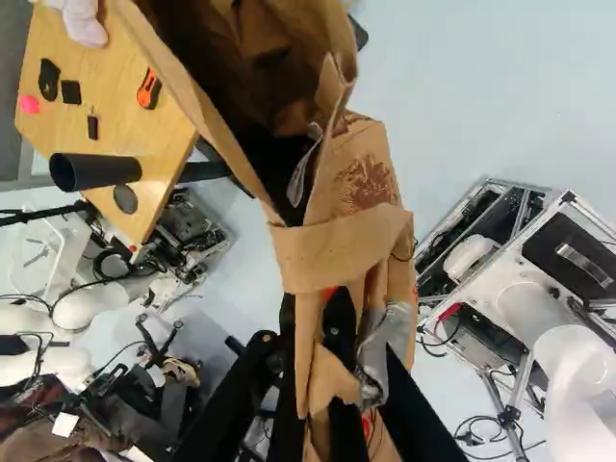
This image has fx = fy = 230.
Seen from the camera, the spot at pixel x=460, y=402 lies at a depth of 144.1 centimeters.
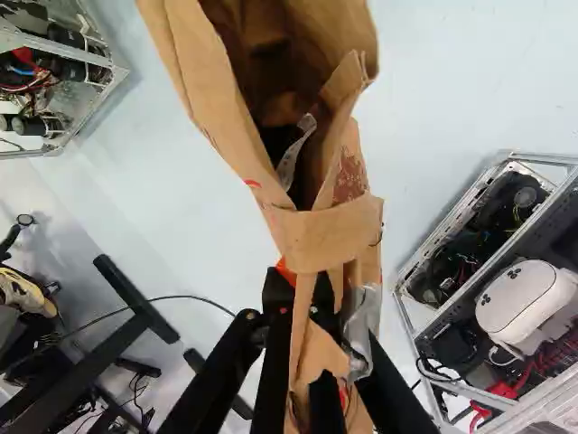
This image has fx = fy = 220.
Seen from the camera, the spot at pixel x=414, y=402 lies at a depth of 8.3 centimeters.
